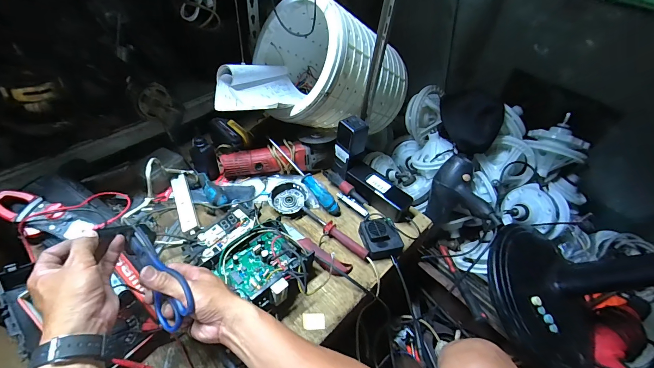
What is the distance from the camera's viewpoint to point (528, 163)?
0.79 m

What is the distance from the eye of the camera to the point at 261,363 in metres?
0.36

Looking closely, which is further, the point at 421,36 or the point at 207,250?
the point at 421,36

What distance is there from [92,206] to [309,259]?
41.6 cm

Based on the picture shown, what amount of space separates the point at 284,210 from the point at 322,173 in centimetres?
14.8

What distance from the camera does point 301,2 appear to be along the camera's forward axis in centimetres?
69.9

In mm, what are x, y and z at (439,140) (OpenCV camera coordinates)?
(305, -119, 836)

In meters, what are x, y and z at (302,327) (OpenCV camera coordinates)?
(-0.043, 0.249, 0.535)

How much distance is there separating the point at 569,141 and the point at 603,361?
47.3 centimetres

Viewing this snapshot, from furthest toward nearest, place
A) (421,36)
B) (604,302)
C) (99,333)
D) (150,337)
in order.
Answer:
(421,36) → (604,302) → (150,337) → (99,333)

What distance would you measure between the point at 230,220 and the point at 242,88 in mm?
312

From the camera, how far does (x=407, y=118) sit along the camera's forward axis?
2.890 feet

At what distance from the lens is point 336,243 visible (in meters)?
0.66

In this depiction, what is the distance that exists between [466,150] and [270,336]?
0.68m

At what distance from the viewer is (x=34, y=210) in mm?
524

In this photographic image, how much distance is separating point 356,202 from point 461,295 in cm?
30.5

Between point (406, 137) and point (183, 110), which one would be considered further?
point (406, 137)

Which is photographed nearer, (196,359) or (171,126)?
(196,359)

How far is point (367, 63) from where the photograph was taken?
68.7 centimetres

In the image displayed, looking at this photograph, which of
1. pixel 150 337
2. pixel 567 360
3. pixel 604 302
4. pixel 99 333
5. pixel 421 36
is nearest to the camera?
pixel 99 333

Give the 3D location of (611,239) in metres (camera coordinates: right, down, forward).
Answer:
(0.737, 0.145, 0.799)

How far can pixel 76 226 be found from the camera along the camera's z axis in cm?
54.3

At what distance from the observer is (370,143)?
99.5 centimetres
